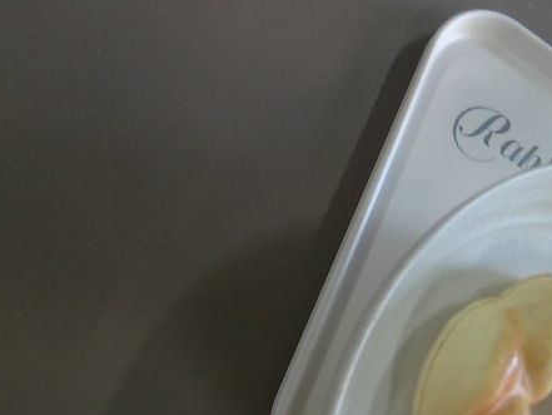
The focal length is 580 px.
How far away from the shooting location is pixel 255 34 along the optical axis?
0.244m

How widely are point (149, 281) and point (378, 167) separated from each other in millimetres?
107

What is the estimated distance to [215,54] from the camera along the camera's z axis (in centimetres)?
23.5

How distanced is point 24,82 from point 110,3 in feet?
0.147

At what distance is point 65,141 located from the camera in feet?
0.677

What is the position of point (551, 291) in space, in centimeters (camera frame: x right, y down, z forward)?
(8.8, 2.7, 18.6)

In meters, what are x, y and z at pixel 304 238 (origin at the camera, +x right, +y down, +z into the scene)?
(0.012, 0.013, 0.234)

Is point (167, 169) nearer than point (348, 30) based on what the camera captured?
Yes

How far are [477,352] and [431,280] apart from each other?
1.10 inches

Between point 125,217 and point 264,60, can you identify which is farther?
point 264,60

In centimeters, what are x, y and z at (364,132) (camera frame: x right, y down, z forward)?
(3.8, -3.2, 25.1)

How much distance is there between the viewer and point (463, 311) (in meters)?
0.190

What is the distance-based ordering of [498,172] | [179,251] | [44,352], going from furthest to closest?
[498,172]
[179,251]
[44,352]

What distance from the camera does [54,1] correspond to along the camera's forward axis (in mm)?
211

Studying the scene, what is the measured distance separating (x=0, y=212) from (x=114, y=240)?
3.8 centimetres

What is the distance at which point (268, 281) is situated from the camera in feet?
0.740

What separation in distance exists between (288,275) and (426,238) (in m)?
0.062

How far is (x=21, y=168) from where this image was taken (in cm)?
19.9

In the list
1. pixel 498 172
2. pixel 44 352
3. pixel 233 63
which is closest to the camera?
pixel 44 352

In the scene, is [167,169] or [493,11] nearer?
[167,169]

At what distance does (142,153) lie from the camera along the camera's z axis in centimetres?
21.7

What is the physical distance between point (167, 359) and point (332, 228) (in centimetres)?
8.3

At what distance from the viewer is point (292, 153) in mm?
240
